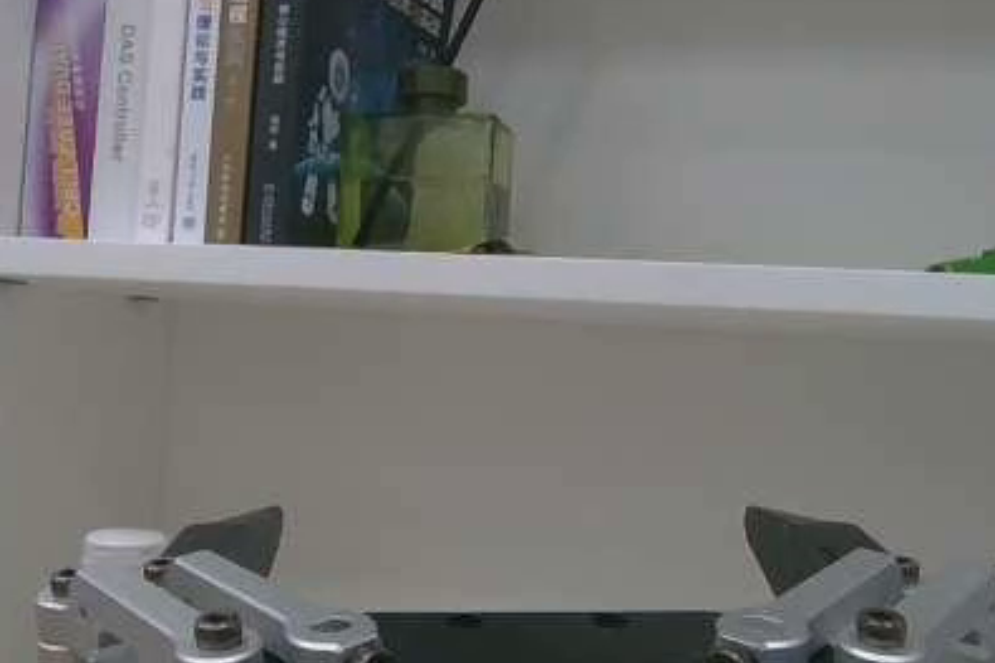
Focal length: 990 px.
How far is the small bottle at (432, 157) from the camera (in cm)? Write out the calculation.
Physical span ≈ 9.3 cm
Edges: (344, 153), (510, 161)
Span in the image = sqrt((510 - 344)^2 + (161 - 153)^2) = 166 px
Distance = focal length * physical span / span in the image = 990 * 9.3 / 166 = 55.5 cm
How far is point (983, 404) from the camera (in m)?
0.585
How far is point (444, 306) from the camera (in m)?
0.494
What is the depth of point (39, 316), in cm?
55.0
